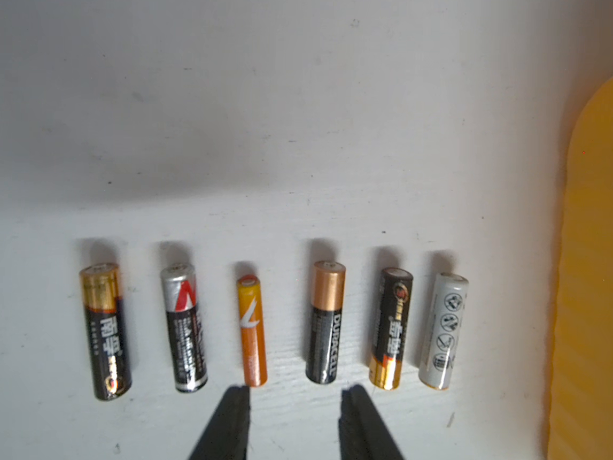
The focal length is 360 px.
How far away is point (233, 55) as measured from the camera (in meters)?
0.136

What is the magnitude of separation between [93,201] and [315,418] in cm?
13.4

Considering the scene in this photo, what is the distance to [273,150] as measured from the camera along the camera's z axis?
0.147 meters

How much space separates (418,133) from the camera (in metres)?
0.156

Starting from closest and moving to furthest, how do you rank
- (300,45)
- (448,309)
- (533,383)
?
(300,45), (448,309), (533,383)

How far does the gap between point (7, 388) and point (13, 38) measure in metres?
0.129

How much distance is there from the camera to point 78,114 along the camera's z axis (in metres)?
0.132

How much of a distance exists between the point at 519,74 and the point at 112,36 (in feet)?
0.561

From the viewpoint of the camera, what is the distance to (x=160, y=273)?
0.150 meters

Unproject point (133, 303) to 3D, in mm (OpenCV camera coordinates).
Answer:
(-72, 28, 151)

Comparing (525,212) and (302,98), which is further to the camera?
(525,212)

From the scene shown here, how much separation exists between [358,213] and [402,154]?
0.101ft

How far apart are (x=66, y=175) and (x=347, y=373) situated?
0.145m

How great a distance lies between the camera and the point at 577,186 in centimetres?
16.1

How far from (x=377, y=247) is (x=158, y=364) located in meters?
0.107

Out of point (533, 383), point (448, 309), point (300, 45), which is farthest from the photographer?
point (533, 383)

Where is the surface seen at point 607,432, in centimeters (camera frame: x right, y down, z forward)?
(12.0, 7.5, 15.4)

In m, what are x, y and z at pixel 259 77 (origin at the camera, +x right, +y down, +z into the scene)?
(-0.019, -0.058, 0.140)

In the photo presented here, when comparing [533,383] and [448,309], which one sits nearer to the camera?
[448,309]

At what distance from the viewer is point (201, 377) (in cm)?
15.3

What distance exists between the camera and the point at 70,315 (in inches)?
5.83

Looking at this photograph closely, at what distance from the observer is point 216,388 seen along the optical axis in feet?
0.545

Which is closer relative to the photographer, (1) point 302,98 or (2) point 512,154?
(1) point 302,98
